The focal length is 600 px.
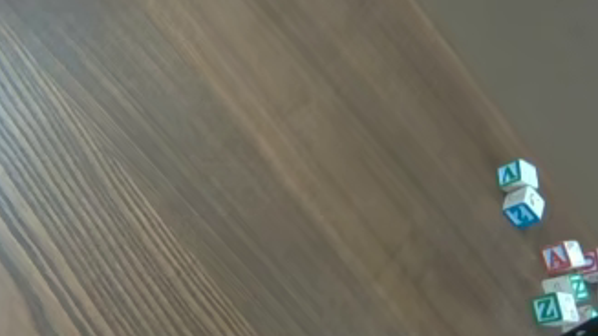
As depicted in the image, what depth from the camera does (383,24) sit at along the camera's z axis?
71.6 centimetres

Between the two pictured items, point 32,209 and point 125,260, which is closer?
point 32,209

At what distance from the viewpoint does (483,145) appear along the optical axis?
74.5cm

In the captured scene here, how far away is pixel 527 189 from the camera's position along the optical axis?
0.710m

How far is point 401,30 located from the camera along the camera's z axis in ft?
2.420

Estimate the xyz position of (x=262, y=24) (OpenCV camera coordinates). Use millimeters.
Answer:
(-38, -139, 585)

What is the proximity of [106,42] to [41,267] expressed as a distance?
193 millimetres

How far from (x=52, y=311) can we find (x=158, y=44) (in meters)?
0.242

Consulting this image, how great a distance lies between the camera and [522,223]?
2.353 ft

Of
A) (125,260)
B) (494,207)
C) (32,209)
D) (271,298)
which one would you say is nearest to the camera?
(32,209)

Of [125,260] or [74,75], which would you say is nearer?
[125,260]

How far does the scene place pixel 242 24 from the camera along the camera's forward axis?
22.34 inches

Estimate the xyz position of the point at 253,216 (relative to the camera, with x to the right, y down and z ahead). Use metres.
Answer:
(-0.039, 0.039, 0.482)

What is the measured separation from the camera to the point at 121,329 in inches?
14.73

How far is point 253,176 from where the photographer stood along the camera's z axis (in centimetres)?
49.9

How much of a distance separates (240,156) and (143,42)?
0.124 m

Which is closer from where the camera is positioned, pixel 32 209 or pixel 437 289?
pixel 32 209

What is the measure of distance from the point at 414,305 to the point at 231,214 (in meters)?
0.202

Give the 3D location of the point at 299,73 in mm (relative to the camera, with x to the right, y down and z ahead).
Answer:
(-3, -91, 589)

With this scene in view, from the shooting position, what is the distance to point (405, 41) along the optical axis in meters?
0.732

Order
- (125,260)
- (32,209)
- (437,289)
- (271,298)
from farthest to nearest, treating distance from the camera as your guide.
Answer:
(437,289), (271,298), (125,260), (32,209)

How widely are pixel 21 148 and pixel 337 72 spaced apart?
346mm

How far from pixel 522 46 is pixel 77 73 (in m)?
0.536
